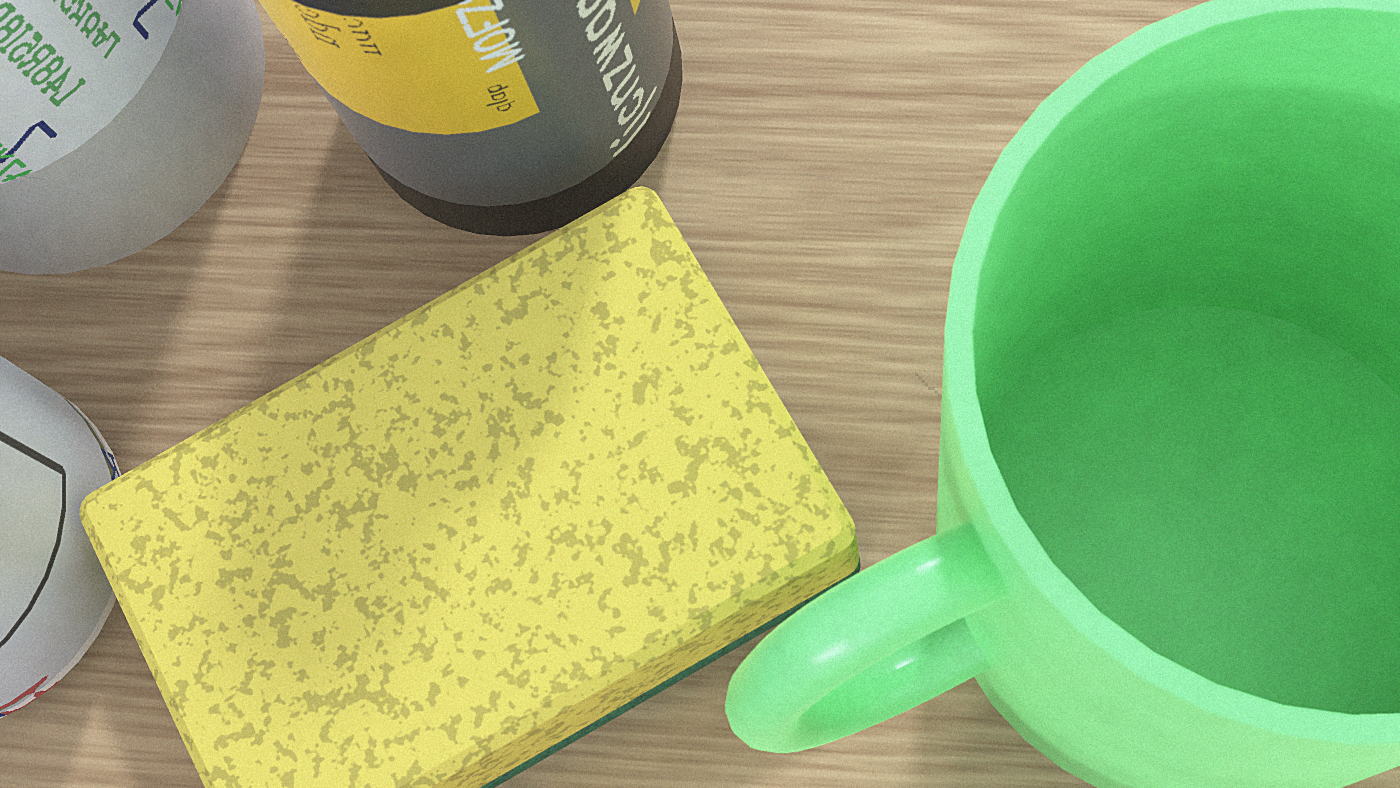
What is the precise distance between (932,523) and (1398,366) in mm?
78

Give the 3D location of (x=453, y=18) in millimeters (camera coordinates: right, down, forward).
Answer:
(-34, -51, 267)

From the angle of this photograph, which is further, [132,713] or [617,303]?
[132,713]

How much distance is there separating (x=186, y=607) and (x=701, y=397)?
86 mm

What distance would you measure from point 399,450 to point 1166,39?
0.454 feet

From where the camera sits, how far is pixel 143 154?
32.9cm

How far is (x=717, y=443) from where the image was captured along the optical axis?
299mm

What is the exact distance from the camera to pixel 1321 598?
0.309 m

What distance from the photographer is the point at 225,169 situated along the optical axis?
35.3 centimetres

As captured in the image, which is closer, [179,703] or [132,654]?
[179,703]

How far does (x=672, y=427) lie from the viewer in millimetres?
300

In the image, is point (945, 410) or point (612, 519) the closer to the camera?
point (945, 410)

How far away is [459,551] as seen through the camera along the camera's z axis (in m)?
0.299

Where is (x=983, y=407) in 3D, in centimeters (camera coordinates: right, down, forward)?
(4.5, 0.2, 30.7)

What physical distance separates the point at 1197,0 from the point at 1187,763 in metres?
0.155

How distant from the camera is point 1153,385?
322 millimetres

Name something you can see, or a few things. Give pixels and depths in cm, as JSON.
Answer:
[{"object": "mug", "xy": [1158, 429], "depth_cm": 32.0}]

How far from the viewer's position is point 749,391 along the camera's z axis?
30.0 cm
